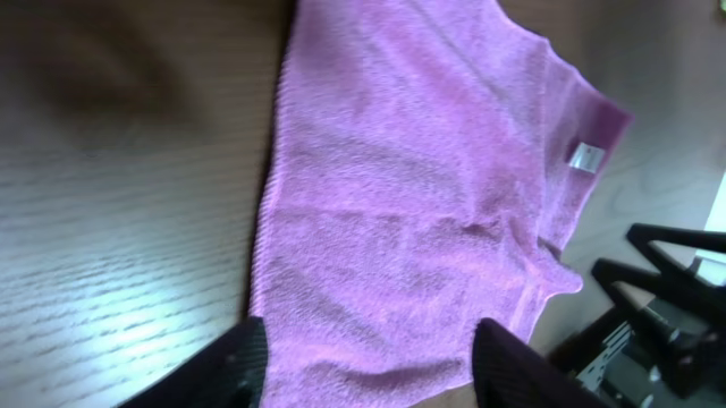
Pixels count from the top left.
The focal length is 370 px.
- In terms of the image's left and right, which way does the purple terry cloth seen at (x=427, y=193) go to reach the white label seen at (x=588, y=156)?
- right
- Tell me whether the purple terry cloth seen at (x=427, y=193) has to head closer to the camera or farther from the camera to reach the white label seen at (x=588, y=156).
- farther
